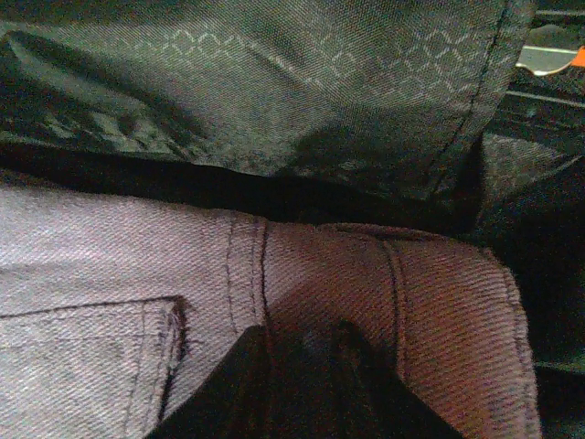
measured distance the jeans at pixel column 110, row 265 to the point at column 226, row 74:
0.063 metres.
point-to-point distance the point at column 366, row 81–the point at column 77, row 89:
0.091 metres.
the point at column 489, row 353 z distance from camera:
0.086 metres.
the point at column 101, row 277 distance from viewpoint:
0.101 metres.
viewer distance to the point at column 226, row 74:
0.098 metres.
estimated depth of the jeans at pixel column 110, row 265:
0.101 metres.
the point at column 492, row 158 distance to camera:
0.099 metres.
range to the point at column 77, row 89:
0.113 metres.
